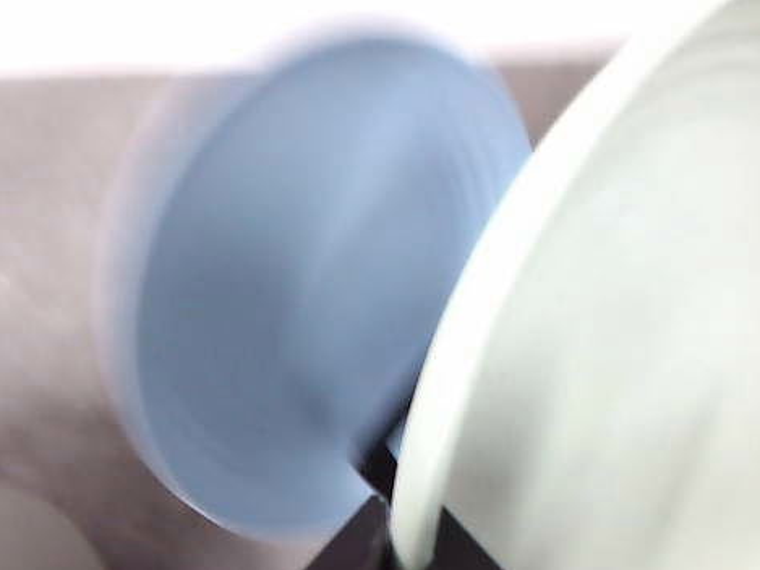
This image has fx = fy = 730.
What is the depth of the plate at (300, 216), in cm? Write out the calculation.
True size: about 17.9 cm
Opposite edges: (172, 488), (384, 35)
Apparent size = sqrt((384 - 172)^2 + (488 - 35)^2) = 500 px
Depth = focal length * true size / apparent size = 730 * 17.9 / 500 = 26.1 cm
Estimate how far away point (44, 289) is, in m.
0.53
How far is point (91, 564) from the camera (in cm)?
34.9
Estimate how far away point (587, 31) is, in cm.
45.8
